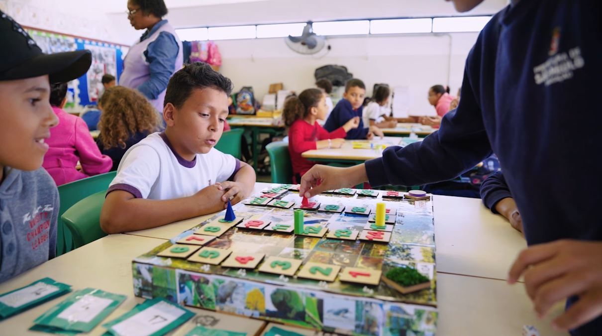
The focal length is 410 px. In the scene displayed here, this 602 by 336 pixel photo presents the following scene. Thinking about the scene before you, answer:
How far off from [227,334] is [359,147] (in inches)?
105

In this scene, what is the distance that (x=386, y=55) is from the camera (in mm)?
6668

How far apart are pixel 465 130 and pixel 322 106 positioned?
2525 mm

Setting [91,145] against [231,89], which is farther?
[91,145]

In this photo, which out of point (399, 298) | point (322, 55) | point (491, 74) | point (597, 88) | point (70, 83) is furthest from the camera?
point (322, 55)

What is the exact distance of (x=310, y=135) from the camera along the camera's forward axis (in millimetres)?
3246

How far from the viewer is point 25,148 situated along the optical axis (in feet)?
2.45

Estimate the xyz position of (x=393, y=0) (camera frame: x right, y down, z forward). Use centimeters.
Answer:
(142, -257, 637)

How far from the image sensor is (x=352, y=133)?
12.8 feet

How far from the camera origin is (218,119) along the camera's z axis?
1495 millimetres

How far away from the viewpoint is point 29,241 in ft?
3.00

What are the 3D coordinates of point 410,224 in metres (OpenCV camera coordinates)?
(0.26, 0.14, 1.00)

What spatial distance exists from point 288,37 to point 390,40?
164 cm

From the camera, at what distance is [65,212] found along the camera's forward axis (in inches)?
46.2

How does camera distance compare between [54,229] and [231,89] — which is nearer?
[54,229]

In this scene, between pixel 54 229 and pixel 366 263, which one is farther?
pixel 54 229

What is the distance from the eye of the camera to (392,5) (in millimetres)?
6402

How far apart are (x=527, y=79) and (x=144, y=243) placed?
2.97 ft

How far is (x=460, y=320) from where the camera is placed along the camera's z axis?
0.70 m

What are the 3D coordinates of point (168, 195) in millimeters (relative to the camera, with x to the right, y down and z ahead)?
(-463, 97, 1447)

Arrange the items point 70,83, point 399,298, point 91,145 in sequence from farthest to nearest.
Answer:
point 70,83, point 91,145, point 399,298

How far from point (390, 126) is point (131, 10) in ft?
11.2

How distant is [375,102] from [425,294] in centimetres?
511
